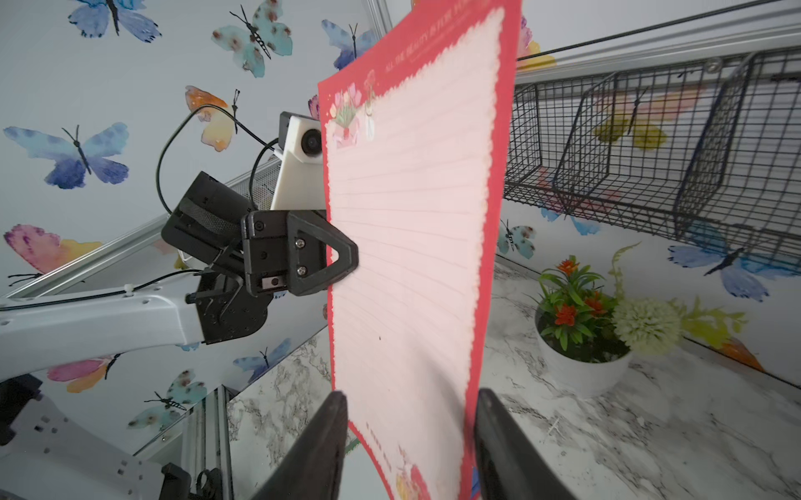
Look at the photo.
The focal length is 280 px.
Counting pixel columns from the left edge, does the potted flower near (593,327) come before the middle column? No
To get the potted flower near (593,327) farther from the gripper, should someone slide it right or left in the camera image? Right
